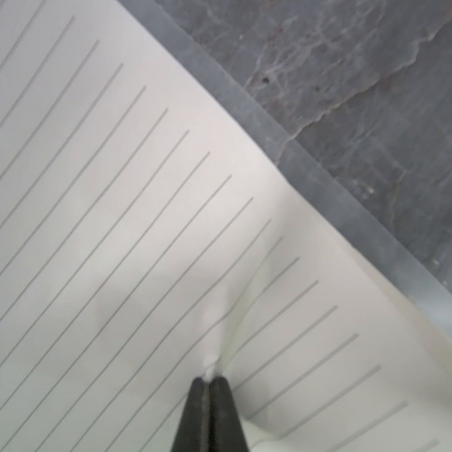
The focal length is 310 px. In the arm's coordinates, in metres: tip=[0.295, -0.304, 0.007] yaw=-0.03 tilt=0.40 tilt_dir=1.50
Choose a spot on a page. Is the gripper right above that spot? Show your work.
Page: at (41, 242)
Where the gripper would land: (211, 380)
Error right in the image ≈ -0.051 m
Error up in the image ≈ 0.041 m
Image right, in the arm's axes = (cos(yaw), sin(yaw)) = (cos(-0.03), sin(-0.03)) = (1.000, -0.030)
Image up, in the arm's axes = (-sin(yaw), cos(yaw)) = (0.030, 1.000)
Move = error right · image right + error up · image up = -0.051 · (1.000, -0.030) + 0.041 · (0.030, 1.000) = (-0.050, 0.043) m
Target = tip + move = (0.295, -0.304) + (-0.050, 0.043) = (0.245, -0.261) m
Distance to move = √((-0.050)² + 0.043²) = 0.066 m
Lined up (within 0.02 m)? 0.066 ≥ 0.02, so no
